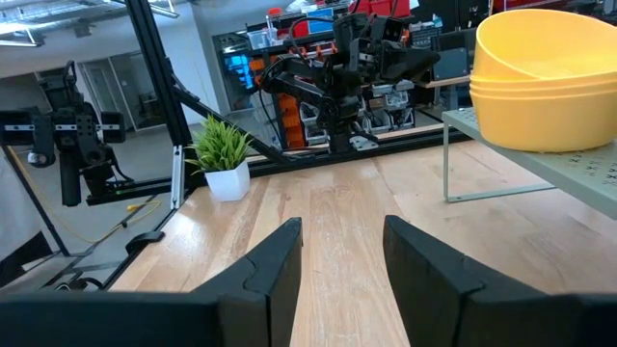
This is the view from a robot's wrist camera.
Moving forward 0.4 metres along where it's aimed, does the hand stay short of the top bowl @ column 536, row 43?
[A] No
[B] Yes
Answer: A
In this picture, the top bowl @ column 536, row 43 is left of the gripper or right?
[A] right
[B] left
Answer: A
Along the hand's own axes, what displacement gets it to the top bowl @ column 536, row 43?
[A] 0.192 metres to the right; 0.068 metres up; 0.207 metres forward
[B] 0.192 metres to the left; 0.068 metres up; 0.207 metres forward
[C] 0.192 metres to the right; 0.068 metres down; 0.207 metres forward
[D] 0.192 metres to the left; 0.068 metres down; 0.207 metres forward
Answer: A
